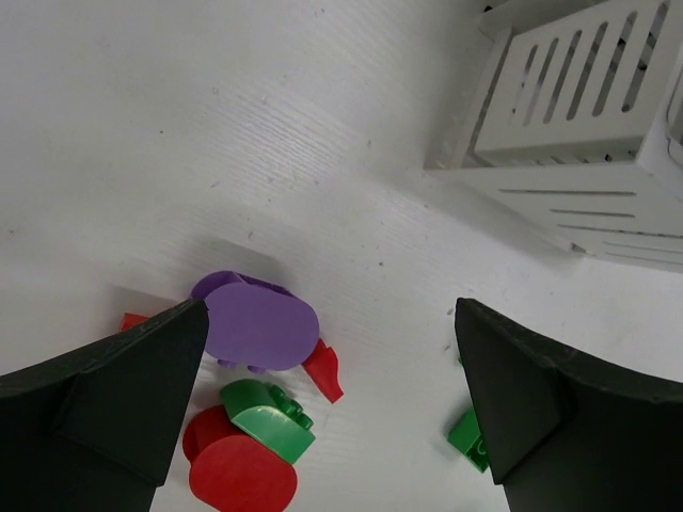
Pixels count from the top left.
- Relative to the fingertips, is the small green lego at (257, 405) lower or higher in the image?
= lower
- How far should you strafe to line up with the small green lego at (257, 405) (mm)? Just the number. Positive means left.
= 38
